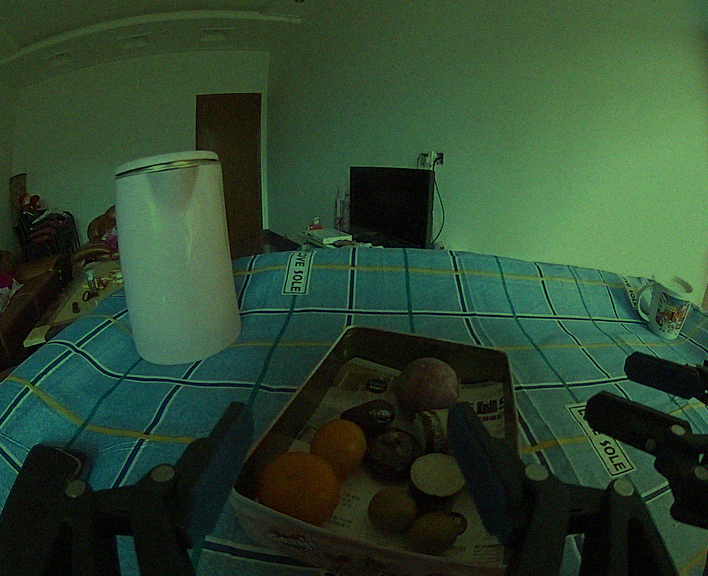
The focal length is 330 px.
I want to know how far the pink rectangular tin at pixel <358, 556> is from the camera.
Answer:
Somewhere near 11.0 cm.
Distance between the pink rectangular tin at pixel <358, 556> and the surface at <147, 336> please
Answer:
Approximately 29.9 cm.
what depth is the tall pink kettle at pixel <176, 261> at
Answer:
Looks like 28.5 cm.
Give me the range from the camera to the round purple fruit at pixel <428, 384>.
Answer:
Around 22.6 cm.
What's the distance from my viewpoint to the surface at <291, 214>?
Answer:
365.3 cm from the camera.
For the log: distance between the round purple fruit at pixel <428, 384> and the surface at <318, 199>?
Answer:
I get 298.1 cm.
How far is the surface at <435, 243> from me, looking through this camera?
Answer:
Looks like 181.6 cm.
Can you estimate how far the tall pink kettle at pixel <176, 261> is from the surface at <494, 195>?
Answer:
Somewhere around 152.8 cm.
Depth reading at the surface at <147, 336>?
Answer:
Approximately 29.6 cm.
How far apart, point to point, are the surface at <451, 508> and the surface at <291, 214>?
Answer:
Roughly 371.0 cm in a straight line.
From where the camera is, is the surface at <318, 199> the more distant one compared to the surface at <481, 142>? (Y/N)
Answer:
Y
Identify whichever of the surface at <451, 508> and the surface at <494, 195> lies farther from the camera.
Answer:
That would be the surface at <494, 195>.
